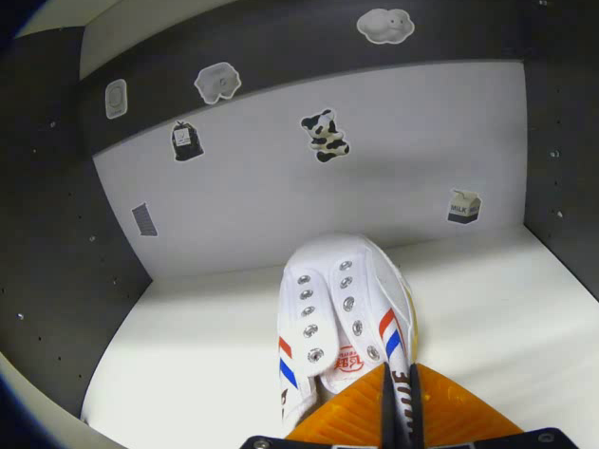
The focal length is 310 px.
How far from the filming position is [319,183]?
300 millimetres

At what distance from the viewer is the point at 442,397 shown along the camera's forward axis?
0.089 m

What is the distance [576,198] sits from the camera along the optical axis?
16.3cm

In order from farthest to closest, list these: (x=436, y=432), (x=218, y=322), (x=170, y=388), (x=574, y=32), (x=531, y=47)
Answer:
(x=218, y=322) → (x=170, y=388) → (x=531, y=47) → (x=574, y=32) → (x=436, y=432)

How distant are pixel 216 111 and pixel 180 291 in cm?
24.8

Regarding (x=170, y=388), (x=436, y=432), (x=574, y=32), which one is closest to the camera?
(x=436, y=432)

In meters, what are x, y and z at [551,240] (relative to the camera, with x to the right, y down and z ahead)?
(0.239, 0.019, 0.216)

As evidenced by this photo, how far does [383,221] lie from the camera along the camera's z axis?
309mm

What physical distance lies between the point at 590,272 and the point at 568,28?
22.7 cm

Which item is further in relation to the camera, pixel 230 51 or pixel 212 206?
pixel 212 206

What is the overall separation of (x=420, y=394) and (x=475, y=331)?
0.405ft

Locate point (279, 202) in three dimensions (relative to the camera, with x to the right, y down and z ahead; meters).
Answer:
(-0.022, -0.026, 0.318)

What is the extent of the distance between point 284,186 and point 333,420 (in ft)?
0.831

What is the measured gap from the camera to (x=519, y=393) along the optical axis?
4.89 inches

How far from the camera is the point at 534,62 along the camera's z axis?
0.548 feet

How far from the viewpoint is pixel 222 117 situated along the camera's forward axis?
0.281m

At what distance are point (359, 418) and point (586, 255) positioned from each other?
8.92 inches

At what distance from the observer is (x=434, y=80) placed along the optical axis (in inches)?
8.88

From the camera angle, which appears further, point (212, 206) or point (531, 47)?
point (212, 206)

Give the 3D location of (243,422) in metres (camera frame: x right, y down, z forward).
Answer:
(-0.057, 0.163, 0.178)

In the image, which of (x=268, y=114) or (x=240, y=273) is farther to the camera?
(x=240, y=273)

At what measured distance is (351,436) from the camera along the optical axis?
77 millimetres
